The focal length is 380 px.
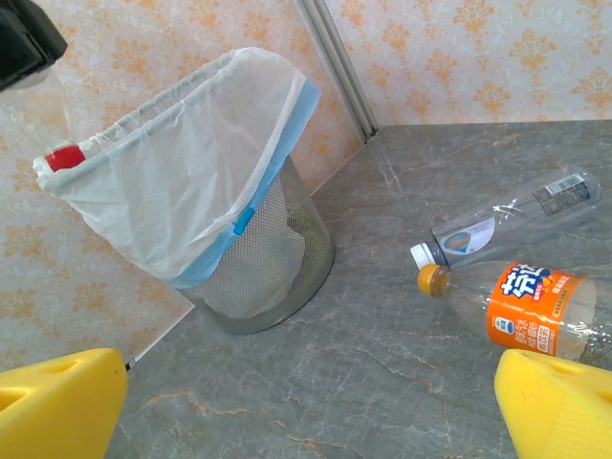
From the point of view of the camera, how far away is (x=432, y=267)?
0.357m

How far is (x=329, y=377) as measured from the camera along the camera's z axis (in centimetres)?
38.0

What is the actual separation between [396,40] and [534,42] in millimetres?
224

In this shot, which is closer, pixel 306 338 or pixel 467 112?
pixel 306 338

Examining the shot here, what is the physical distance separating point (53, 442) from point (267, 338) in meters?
0.410

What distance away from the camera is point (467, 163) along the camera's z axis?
53.7cm

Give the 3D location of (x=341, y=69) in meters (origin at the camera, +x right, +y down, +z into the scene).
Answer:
(0.064, -0.313, 0.743)

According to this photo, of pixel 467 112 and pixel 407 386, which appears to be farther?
pixel 467 112

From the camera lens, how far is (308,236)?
0.496 meters

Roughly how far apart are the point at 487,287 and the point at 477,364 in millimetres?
75

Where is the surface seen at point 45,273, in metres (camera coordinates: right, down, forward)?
(-0.393, 0.069, 0.549)

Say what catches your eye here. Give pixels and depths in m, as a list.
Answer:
- bag liner [191,163]: 0.338 m
- blue-labelled bottle [507,215]: 0.363 m
- orange-labelled bottle [531,311]: 0.261 m

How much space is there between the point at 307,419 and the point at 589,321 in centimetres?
25.0

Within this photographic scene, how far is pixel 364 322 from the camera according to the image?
0.410 m

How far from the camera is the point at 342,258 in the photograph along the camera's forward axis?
1.685 feet

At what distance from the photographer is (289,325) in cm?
46.5

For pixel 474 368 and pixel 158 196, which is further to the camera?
pixel 158 196

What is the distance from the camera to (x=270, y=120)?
40.3 centimetres
